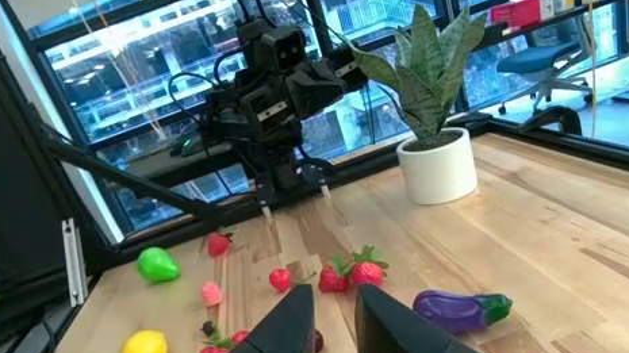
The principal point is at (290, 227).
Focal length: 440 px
Question: Relative to the point where the closed fingertips meet, find the position of the lemon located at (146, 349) along the camera axes x right, y down, z forward. Give the answer in m.
Answer: (-0.157, 0.098, 0.312)

Question: Compute the offset of the purple eggplant from the fingertips (where they meet when closed) in the camera frame, x right, y down, z forward, in m.
Answer: (0.114, 0.047, 0.226)

